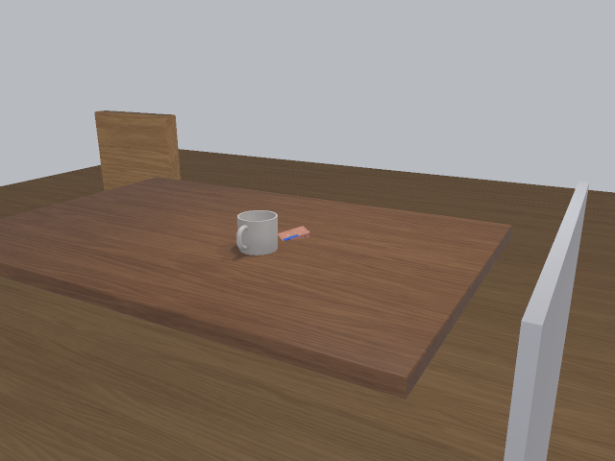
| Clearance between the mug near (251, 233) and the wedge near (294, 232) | 28mm |
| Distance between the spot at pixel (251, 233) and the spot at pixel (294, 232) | 145mm |
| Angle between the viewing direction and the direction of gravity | 72° |
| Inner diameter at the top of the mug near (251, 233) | 72mm |
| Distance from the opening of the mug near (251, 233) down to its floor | 62mm |
